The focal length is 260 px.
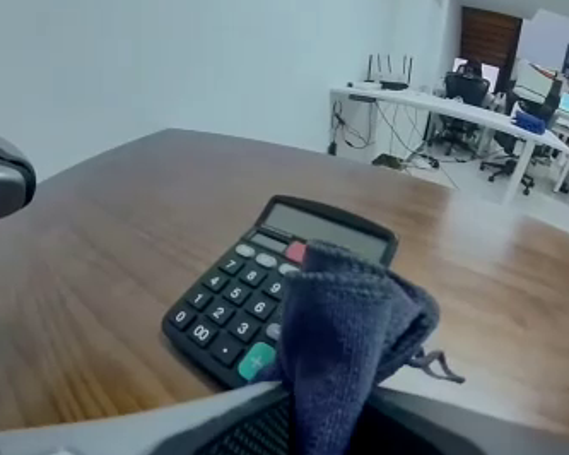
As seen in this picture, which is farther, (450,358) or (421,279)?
(421,279)

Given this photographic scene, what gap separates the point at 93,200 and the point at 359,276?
1.397 ft

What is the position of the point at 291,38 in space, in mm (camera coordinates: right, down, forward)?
(6, -788, 973)

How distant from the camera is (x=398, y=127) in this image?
2.094 m

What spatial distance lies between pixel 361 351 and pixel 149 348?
151mm

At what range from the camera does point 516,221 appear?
268mm

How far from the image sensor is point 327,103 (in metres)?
1.342

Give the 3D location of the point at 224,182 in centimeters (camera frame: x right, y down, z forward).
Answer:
(-8.6, -6.5, 37.4)

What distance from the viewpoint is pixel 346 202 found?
1.018 feet

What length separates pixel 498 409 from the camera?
0.100 m

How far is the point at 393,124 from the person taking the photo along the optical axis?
2004 millimetres

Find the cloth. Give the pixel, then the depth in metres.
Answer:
[332, 409], 0.067 metres

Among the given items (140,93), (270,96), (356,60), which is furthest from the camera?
(356,60)

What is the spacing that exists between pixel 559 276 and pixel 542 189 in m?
3.017

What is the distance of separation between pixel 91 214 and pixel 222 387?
316mm

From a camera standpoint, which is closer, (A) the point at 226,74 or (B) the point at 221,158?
(B) the point at 221,158

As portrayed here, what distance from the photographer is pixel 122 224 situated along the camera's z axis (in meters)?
0.293

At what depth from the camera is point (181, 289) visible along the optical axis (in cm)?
20.1

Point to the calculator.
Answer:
(262, 303)
